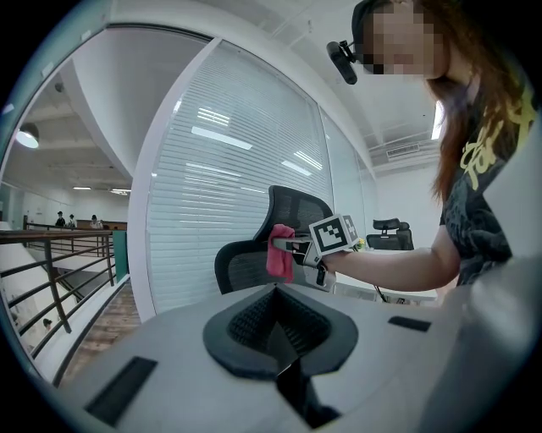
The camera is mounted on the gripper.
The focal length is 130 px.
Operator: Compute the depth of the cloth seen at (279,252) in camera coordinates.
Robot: 32.1 centimeters.
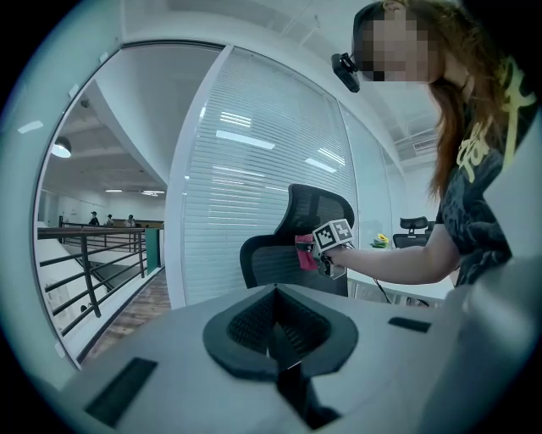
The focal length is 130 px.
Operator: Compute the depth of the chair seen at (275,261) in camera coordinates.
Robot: 42.6 centimeters.
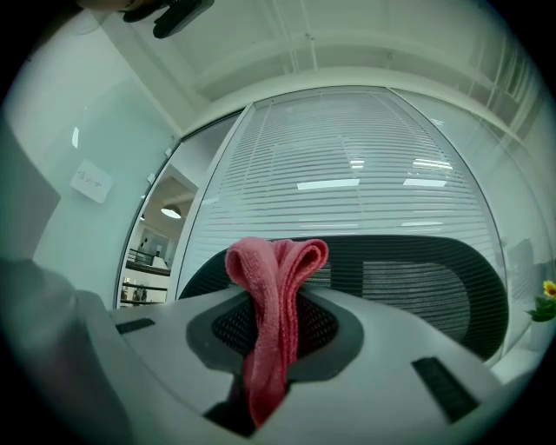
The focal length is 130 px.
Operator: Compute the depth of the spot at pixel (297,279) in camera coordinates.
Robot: 7.8 centimeters.
